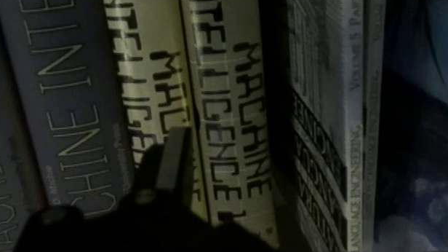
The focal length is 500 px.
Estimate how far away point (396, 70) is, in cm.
19.9
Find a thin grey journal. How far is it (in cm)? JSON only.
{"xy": [379, 25], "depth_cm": 18.2}
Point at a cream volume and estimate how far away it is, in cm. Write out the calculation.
Pixel: (220, 5)
Endpoints: (184, 34), (260, 25)
Span in pixels = √((260 - 184)² + (34 - 25)²) = 77 px
Actual span ≈ 2.9 cm
Distance = focal length × actual span / span in pixels = 500 × 2.9 / 77 = 18.8 cm
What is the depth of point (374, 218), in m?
0.225
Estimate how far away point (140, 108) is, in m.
0.196
